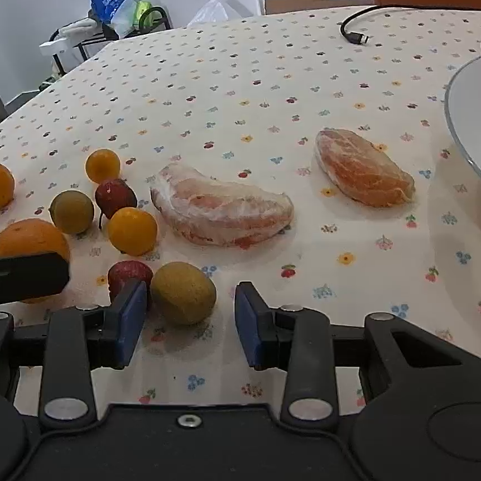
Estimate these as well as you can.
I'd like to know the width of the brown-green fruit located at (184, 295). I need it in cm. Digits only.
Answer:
2.7
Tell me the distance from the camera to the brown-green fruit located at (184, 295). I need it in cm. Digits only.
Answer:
15.9
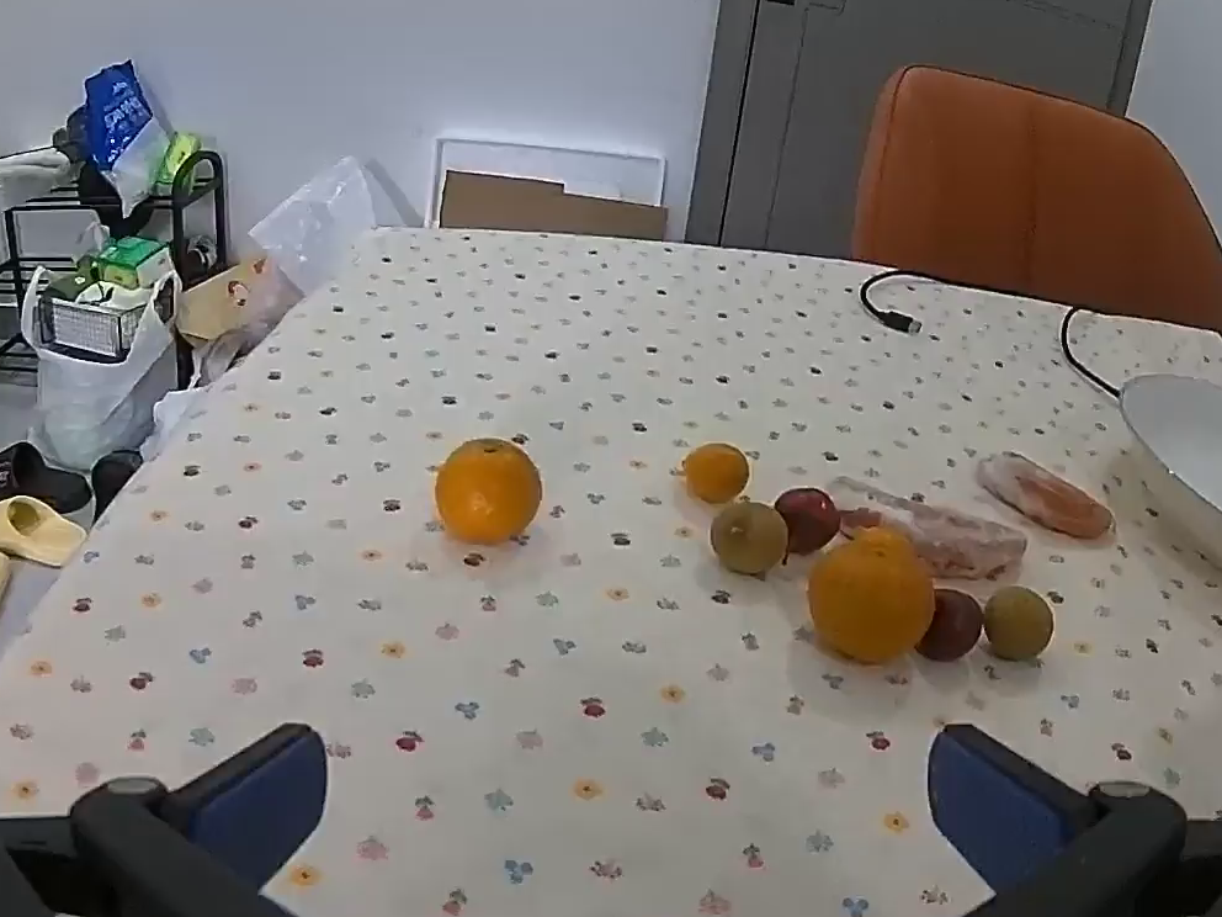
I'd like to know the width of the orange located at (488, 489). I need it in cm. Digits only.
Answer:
3.9
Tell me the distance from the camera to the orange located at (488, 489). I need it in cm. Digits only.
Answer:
32.2
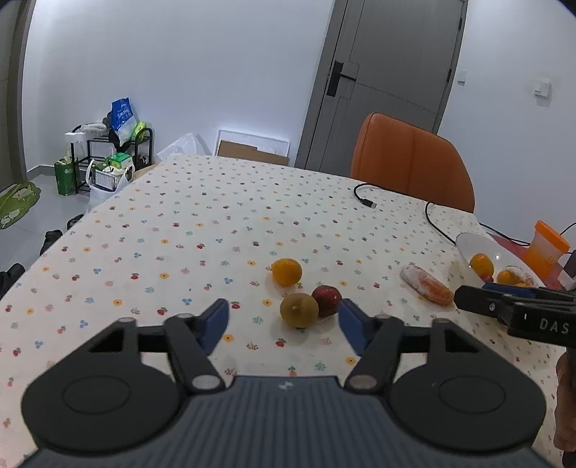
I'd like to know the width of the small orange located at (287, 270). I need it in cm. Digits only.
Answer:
2.6
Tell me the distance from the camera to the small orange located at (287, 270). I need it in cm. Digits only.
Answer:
22.4
